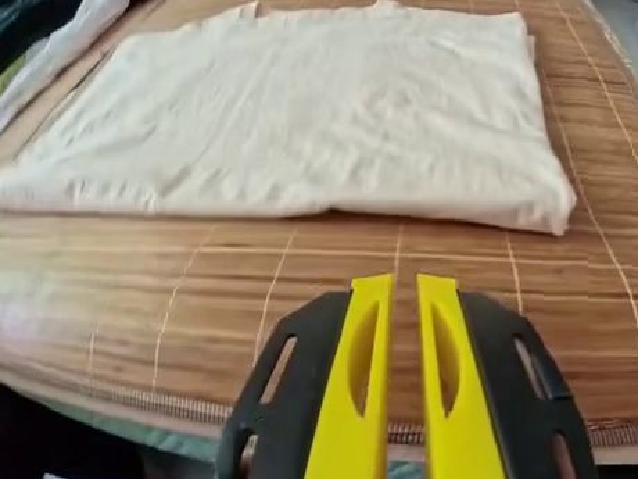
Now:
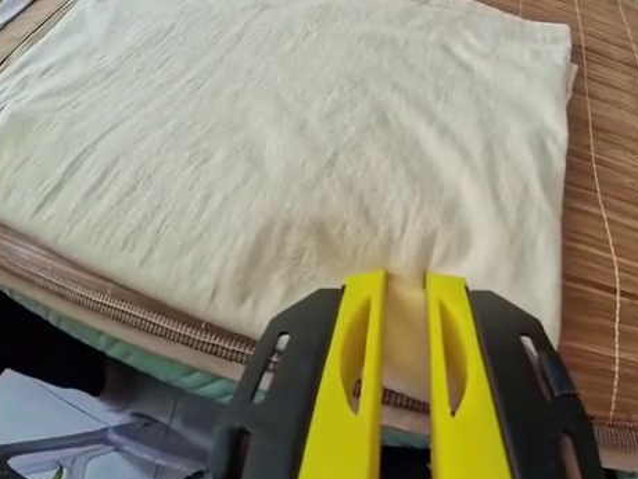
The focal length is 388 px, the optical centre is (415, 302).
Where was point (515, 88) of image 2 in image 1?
[492, 128]
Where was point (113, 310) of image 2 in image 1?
[163, 407]
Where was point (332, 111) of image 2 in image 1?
[331, 186]
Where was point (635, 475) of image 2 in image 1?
out of view
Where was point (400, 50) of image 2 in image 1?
[379, 114]
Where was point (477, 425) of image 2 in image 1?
moved
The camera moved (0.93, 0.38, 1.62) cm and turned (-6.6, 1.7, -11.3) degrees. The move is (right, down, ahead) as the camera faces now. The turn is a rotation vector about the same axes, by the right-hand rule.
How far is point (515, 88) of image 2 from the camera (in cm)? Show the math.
Same point in image 1: (492, 128)
Lens distortion: too large to triangulate
Depth ≈ 30.7 cm
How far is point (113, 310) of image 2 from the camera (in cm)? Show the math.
Same point in image 1: (163, 407)
Lens distortion: too large to triangulate
Depth ≈ 18.9 cm
